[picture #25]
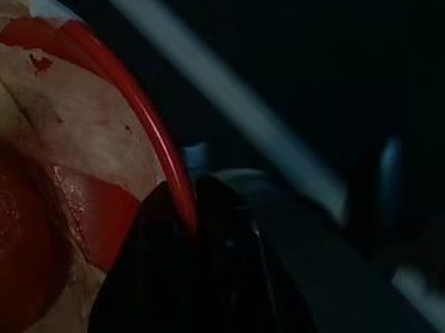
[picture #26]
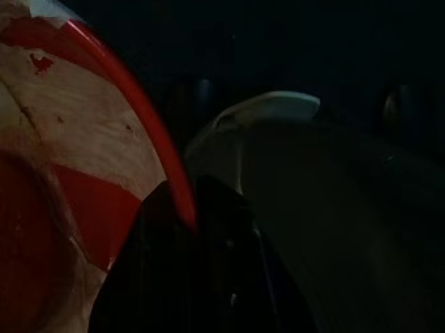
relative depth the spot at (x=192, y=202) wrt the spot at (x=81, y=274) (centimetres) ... -6.4
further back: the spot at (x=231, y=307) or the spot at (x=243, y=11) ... spot at (x=243, y=11)
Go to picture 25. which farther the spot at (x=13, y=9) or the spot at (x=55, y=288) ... spot at (x=55, y=288)
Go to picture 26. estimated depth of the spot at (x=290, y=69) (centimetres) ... 57.3
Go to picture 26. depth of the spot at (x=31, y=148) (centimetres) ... 14.1
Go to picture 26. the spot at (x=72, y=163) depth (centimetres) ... 13.8
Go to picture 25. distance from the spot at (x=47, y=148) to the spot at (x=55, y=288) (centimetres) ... 3.8
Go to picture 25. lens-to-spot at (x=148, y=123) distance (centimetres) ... 8.5
